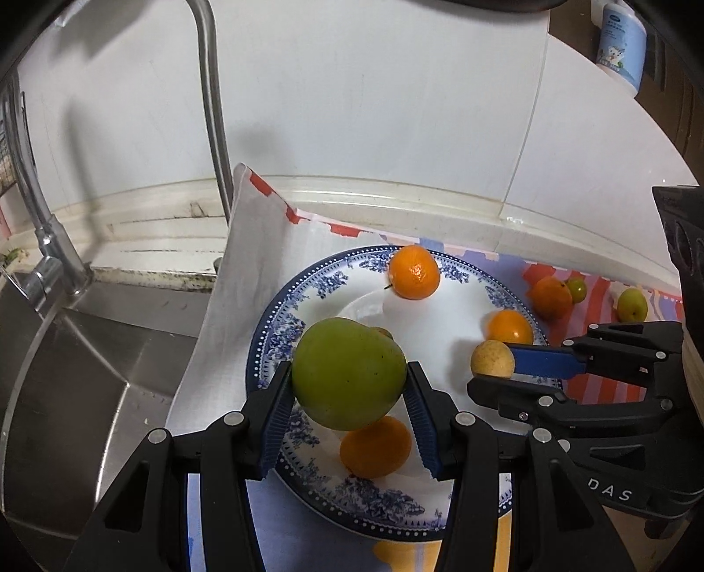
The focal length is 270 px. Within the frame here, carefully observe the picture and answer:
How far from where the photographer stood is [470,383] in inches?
5.04

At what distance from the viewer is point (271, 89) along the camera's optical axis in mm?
163

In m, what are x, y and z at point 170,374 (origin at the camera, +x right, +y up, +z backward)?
(-0.142, -0.060, -0.175)

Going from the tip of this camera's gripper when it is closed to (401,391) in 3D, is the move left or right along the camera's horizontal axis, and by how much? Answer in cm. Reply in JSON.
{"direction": "right", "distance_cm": 2.3}

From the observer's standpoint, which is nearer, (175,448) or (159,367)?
(175,448)

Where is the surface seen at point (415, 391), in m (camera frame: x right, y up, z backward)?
(0.025, -0.034, -0.095)

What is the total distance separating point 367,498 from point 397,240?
20.4cm

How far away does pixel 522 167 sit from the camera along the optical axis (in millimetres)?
192

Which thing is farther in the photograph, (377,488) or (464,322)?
(464,322)

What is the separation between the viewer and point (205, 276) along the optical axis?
22.7 cm

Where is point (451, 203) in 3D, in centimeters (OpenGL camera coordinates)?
(9.7, 9.0, -23.1)

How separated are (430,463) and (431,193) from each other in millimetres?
223

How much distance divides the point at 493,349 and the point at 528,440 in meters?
0.075

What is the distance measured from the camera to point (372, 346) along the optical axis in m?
0.099

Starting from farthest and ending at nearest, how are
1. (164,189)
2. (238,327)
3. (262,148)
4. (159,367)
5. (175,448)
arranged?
1. (164,189)
2. (262,148)
3. (159,367)
4. (238,327)
5. (175,448)

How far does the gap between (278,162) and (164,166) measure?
0.430 feet

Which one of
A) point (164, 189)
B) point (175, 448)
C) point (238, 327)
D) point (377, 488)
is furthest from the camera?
point (164, 189)

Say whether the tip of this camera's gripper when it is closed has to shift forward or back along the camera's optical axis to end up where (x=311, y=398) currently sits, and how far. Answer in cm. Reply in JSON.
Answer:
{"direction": "back", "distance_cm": 3.7}

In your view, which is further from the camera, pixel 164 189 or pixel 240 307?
pixel 164 189

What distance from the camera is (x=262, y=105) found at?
17.3cm

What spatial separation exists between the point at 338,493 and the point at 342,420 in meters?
0.052

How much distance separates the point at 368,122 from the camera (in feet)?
0.604

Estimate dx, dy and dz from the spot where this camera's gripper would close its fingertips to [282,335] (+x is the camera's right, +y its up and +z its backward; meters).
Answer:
(-0.042, 0.011, -0.040)

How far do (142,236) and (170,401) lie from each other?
0.213 meters

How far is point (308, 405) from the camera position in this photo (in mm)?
97

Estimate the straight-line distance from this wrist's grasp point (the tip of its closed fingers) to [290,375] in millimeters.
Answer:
34

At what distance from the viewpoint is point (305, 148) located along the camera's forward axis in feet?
0.672
